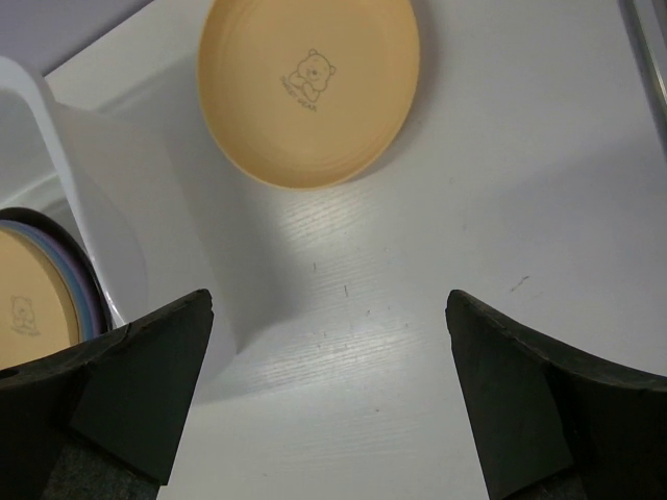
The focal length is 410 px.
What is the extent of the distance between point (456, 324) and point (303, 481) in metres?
0.386

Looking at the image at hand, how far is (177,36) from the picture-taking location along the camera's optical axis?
1.288 feet

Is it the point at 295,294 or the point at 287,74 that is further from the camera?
the point at 295,294

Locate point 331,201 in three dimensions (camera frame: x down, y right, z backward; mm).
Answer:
(-42, -9, -374)

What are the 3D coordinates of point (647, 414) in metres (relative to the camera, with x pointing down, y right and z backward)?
(0.021, 0.038, -0.051)

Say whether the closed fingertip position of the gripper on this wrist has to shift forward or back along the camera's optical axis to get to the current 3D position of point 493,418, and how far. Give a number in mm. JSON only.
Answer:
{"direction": "back", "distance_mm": 45}

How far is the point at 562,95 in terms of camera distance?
11.96 inches

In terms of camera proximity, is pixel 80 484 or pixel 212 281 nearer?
pixel 80 484

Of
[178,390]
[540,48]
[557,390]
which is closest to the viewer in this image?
[557,390]

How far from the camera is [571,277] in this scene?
1.058 feet

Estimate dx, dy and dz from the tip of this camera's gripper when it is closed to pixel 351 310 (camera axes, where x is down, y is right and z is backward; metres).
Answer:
(0.041, 0.015, -0.237)

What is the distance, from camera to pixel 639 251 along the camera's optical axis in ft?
1.004

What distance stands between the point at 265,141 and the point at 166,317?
286mm

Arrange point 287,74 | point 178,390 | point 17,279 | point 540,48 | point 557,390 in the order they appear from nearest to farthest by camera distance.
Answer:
point 557,390 < point 178,390 < point 540,48 < point 287,74 < point 17,279

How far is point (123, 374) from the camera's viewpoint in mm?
91

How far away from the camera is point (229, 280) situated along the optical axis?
421 millimetres

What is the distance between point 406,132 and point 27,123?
1.030 ft

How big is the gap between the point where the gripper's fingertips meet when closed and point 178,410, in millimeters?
60

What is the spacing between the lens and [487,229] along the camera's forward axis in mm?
335

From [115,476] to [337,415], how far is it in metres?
0.347

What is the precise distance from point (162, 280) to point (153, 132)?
0.168m

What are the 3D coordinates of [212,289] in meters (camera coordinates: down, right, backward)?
(0.041, -0.131, -0.412)

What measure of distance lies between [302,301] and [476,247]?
17.0cm

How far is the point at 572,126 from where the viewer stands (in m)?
0.305

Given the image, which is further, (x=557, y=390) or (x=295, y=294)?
(x=295, y=294)

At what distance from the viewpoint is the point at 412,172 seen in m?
0.347

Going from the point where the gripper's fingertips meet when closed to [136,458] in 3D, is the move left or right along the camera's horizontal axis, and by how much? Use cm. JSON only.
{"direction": "left", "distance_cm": 4.3}
